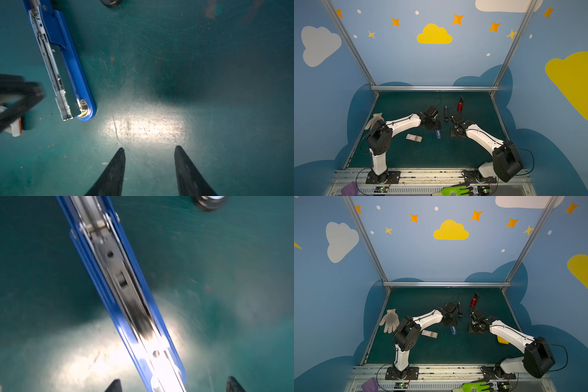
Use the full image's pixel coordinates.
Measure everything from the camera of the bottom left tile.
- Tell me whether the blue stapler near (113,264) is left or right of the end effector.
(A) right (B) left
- B
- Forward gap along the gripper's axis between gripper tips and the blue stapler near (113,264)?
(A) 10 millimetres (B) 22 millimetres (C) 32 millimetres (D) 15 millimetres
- C
